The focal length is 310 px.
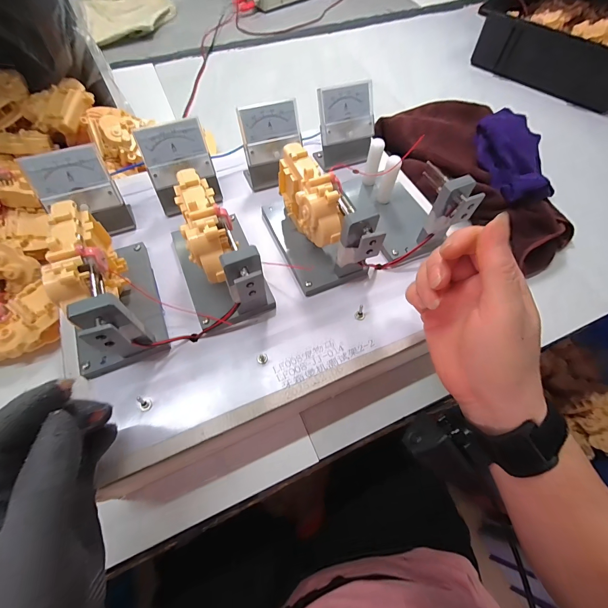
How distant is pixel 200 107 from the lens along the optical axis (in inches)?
21.67

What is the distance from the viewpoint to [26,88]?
43.0 centimetres

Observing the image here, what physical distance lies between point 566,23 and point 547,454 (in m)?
0.88

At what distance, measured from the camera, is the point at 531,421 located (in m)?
0.20

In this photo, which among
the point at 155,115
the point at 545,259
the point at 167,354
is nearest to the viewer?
the point at 167,354

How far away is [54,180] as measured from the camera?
28.1cm

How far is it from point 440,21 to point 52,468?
3.332 feet

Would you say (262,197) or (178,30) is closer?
(262,197)

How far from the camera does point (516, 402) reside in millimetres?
201

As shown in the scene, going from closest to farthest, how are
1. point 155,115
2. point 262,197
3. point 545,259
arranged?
point 262,197
point 545,259
point 155,115

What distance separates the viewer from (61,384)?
160 millimetres

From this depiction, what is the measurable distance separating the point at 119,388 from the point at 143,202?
0.21m

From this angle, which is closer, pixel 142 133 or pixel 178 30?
pixel 142 133

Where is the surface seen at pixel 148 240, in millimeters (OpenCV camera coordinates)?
(-161, -66, 325)

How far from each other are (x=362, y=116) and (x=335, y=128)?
1.36 inches

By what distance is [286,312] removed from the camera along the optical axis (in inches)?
11.42

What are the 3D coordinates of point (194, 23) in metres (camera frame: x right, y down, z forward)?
(-0.249, -0.636, 0.708)

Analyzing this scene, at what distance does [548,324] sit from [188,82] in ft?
2.38

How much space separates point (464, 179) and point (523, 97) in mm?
549

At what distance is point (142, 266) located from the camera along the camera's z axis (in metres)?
0.30

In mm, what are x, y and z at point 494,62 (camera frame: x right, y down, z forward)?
(382, -484, 625)

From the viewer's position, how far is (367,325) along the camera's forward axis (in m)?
0.29

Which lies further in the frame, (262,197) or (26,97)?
(26,97)
